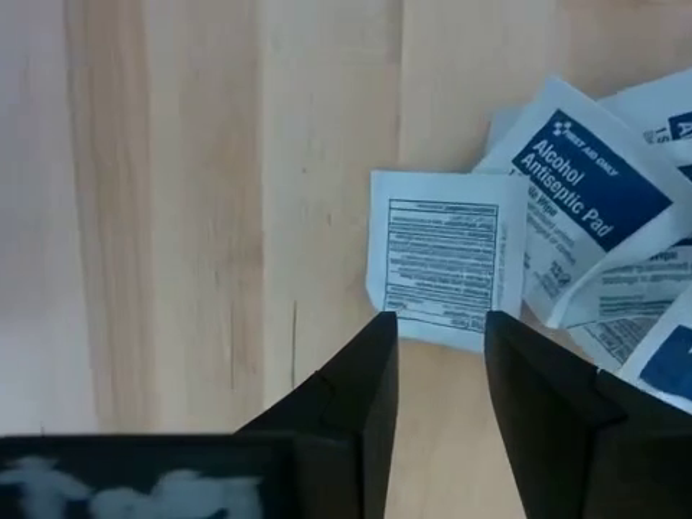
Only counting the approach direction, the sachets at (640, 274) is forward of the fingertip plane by 9 mm.
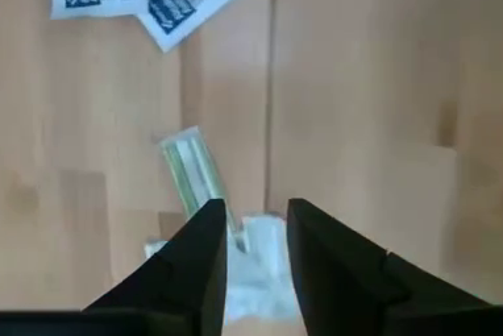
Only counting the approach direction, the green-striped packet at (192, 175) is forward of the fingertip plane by 106 mm.
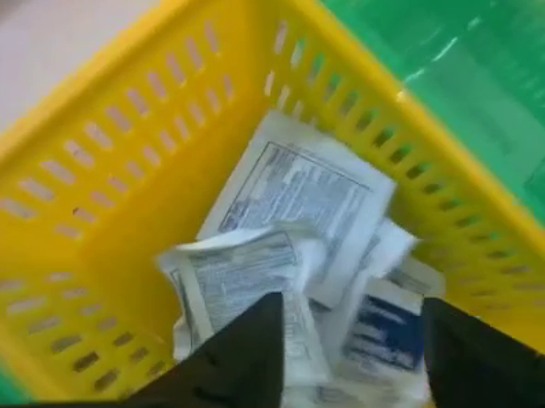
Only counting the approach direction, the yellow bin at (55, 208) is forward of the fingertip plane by 27 mm.
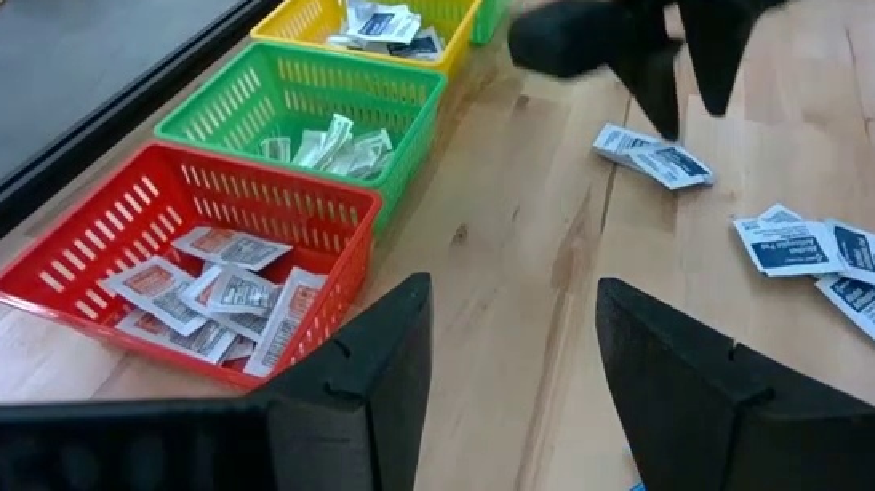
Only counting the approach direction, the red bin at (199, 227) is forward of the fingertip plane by 208 mm.
